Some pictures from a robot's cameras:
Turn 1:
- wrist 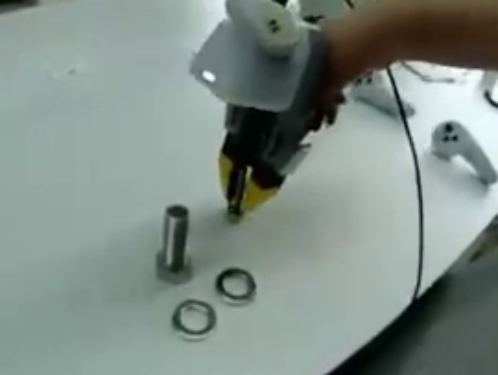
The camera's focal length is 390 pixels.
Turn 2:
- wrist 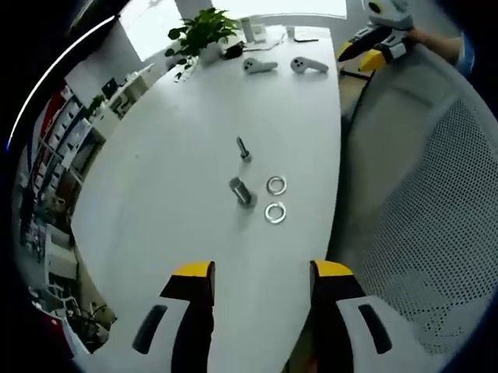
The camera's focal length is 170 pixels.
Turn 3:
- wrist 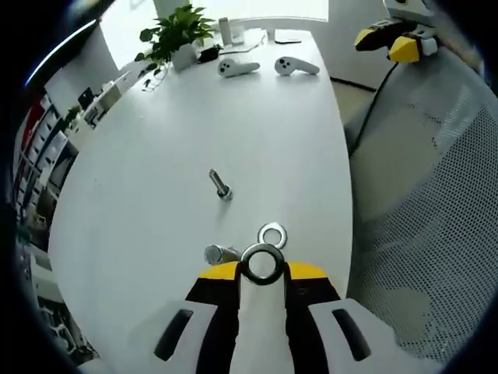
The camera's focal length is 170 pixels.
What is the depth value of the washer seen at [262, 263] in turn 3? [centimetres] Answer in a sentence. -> The distance from the camera to the washer seen at [262, 263] in turn 3 is 18.7cm.
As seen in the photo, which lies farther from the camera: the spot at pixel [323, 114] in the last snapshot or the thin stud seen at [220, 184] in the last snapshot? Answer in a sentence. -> Looking at the spot at pixel [323, 114] in the last snapshot and the thin stud seen at [220, 184] in the last snapshot, the one further back is the spot at pixel [323, 114] in the last snapshot.
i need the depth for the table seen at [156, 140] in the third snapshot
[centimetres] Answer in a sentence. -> The camera's distance to the table seen at [156, 140] in the third snapshot comes out to 32.7cm.
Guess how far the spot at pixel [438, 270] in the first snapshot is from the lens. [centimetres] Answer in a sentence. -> Seen from the camera, the spot at pixel [438, 270] in the first snapshot lies at a depth of 38.8cm.
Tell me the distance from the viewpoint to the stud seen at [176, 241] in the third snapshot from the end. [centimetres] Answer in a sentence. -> Seen from the camera, the stud seen at [176, 241] in the third snapshot from the end lies at a depth of 29.6cm.
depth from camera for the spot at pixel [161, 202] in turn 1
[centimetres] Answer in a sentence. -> Along the camera's viewing axis, the spot at pixel [161, 202] in turn 1 is 39.1cm out.
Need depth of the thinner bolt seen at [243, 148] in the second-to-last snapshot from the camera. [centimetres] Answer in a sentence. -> The estimated depth of the thinner bolt seen at [243, 148] in the second-to-last snapshot from the camera is 29.5cm.
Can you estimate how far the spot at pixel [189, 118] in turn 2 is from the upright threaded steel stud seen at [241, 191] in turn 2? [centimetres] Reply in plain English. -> Straight-line distance, the upright threaded steel stud seen at [241, 191] in turn 2 to the spot at pixel [189, 118] in turn 2: 36.6cm.
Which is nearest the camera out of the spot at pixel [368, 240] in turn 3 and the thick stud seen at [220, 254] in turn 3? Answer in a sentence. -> Between the spot at pixel [368, 240] in turn 3 and the thick stud seen at [220, 254] in turn 3, the one that comes first in depth is the thick stud seen at [220, 254] in turn 3.
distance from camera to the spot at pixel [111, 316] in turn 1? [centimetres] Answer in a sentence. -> The estimated depth of the spot at pixel [111, 316] in turn 1 from the camera is 28.2cm.
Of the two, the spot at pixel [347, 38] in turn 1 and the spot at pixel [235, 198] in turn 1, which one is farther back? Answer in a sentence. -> Of the pair the spot at pixel [347, 38] in turn 1 and the spot at pixel [235, 198] in turn 1, the one farther out is the spot at pixel [235, 198] in turn 1.
